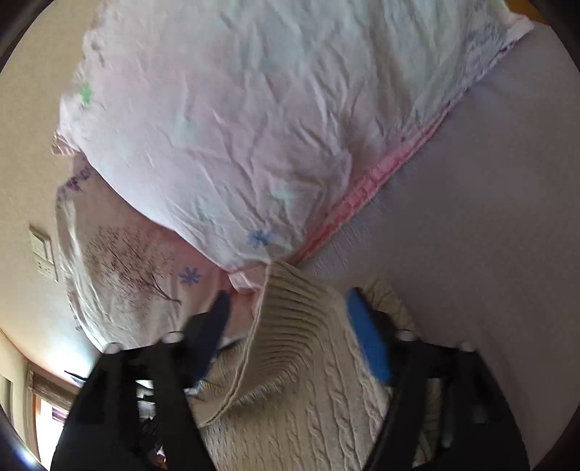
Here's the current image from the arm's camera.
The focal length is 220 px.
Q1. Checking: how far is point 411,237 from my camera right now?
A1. 15 cm

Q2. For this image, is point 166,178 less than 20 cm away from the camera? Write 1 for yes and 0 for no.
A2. 1

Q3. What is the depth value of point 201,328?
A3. 8 cm

